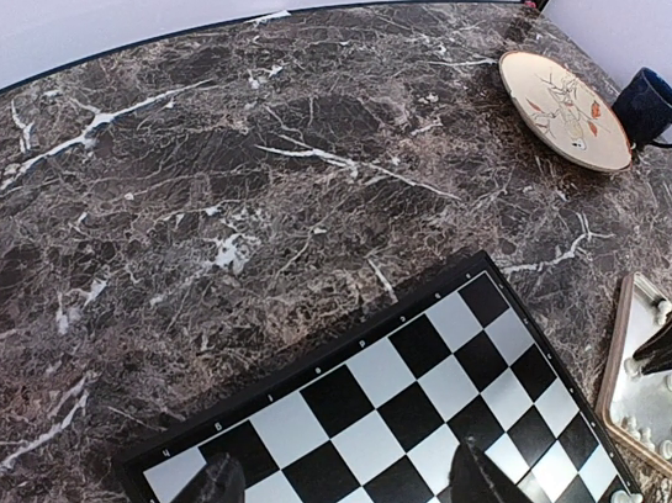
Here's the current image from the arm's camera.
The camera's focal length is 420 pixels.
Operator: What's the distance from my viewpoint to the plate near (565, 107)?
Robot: Approximately 45.6 cm
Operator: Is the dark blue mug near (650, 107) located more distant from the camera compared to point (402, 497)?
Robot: Yes
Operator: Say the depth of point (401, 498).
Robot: Approximately 20.5 cm
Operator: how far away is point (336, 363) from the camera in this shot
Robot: Approximately 23.5 cm
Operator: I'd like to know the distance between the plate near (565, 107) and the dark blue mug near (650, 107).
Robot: Approximately 14.5 cm
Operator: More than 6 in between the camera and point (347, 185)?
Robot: Yes
